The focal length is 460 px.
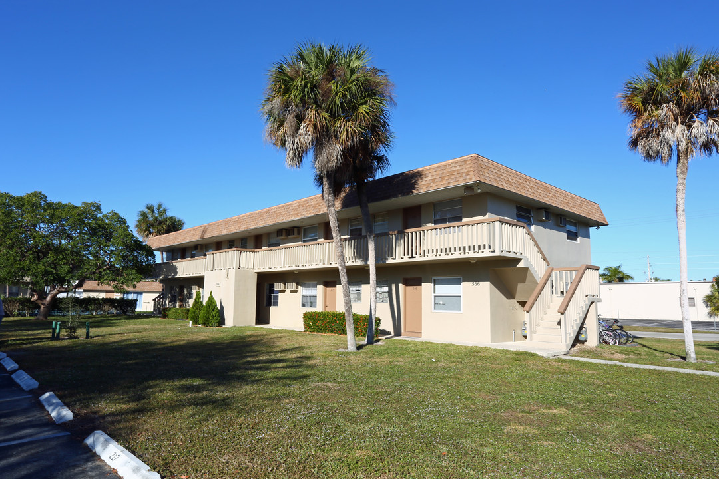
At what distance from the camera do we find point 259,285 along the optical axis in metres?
26.9

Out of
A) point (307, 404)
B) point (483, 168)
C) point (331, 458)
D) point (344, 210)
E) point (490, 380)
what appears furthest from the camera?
point (344, 210)

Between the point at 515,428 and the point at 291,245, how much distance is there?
57.0 feet

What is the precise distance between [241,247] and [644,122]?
2286 centimetres

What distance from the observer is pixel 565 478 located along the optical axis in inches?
179

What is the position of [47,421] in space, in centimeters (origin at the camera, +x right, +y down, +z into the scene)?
(-437, 255, 650)

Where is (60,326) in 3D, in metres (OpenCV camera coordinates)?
(-10.83, 3.17, 16.80)

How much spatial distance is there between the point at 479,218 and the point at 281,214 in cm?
1166

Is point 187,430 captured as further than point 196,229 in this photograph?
No

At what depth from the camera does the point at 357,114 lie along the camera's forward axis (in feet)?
44.8

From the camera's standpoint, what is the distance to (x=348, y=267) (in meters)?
19.3

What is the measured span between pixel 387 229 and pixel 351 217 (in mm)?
2248

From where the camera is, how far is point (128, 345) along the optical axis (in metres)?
15.1

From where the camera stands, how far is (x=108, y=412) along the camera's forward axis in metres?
6.75

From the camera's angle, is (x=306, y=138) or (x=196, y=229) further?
(x=196, y=229)

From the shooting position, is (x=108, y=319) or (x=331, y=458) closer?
(x=331, y=458)

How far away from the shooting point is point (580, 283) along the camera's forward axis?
1497cm

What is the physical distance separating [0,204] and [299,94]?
2363cm

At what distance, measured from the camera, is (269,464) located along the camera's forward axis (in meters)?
4.78

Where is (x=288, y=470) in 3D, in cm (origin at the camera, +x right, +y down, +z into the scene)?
(-71, 231, 464)

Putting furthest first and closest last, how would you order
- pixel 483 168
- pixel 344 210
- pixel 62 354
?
pixel 344 210, pixel 483 168, pixel 62 354

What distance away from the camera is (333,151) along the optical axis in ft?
44.9

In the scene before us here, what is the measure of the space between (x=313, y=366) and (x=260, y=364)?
1.31m
